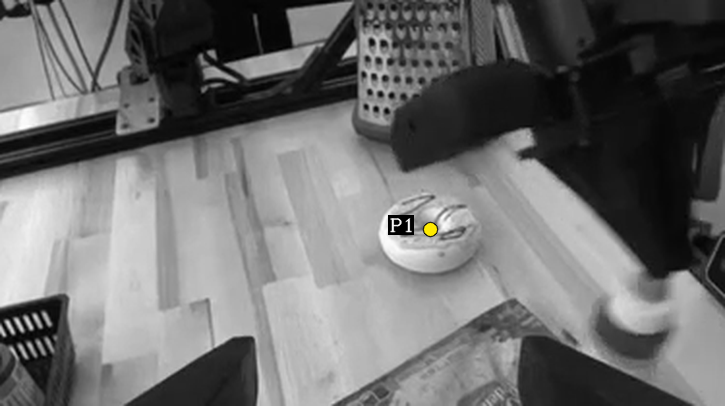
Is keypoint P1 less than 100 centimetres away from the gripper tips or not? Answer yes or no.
yes

